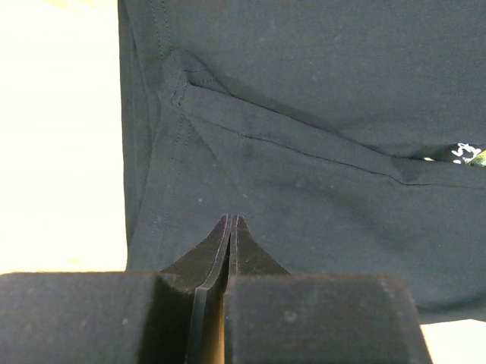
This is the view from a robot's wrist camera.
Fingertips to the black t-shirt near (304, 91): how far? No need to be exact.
0.10 meters
